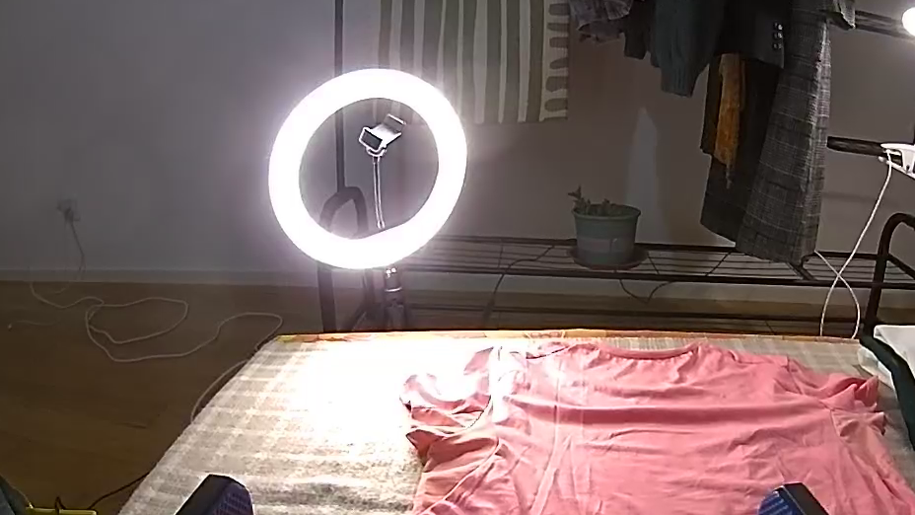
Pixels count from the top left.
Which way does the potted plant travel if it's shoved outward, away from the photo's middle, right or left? right
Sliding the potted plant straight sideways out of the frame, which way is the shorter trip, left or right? right
